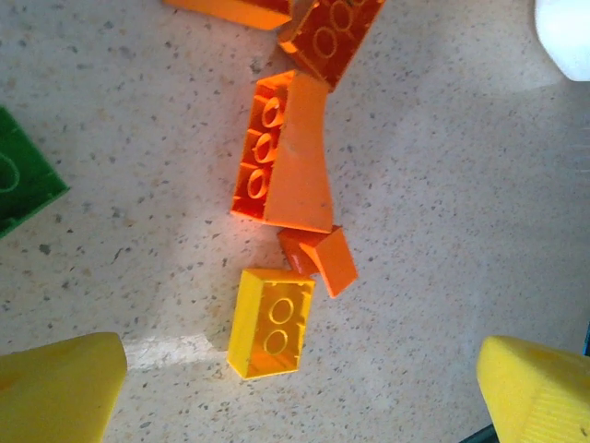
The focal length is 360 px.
Q1. A box must be placed so both the green brick at (31,185) and the yellow lego at (273,305) are to its left in the image. Which one should it sit just beside, the green brick at (31,185) or the yellow lego at (273,305)?
A1. the yellow lego

Q2. If a depth map placed the green brick at (31,185) at the distance where the yellow lego at (273,305) really is, would the mapped distance for the green brick at (31,185) be too low or too high?
A2. too high

Q3. Starting at the camera, which would the arm touch after the shorter straight move, the yellow lego at (273,305) or the green brick at (31,185)?
A3. the green brick

Q4. Is the green brick at (31,185) closest to the left or right edge of the photo?
A4. left

